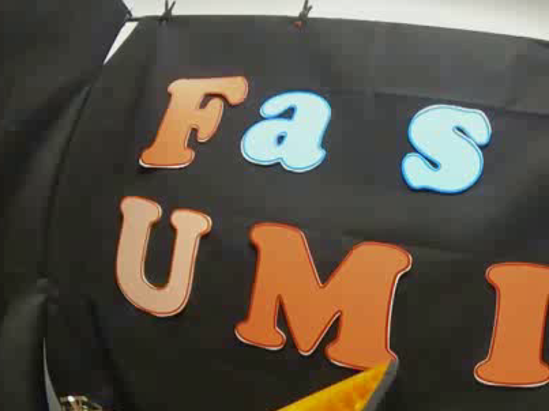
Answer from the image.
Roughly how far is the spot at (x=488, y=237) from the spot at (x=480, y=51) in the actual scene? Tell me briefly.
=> 0.528 meters or so.
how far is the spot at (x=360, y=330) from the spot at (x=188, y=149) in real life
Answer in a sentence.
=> I'd say 0.585 meters.
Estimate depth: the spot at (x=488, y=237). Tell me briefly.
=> Close to 0.837 meters.
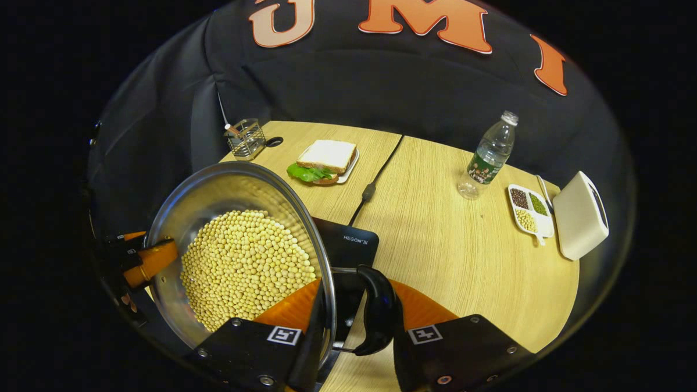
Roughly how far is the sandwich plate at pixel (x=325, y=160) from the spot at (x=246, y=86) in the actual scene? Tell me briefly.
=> 0.542 meters or so.
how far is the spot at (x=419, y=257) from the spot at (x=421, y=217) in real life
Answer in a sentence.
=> I'd say 0.095 meters.
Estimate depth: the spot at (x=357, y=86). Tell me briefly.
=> Close to 0.492 meters.
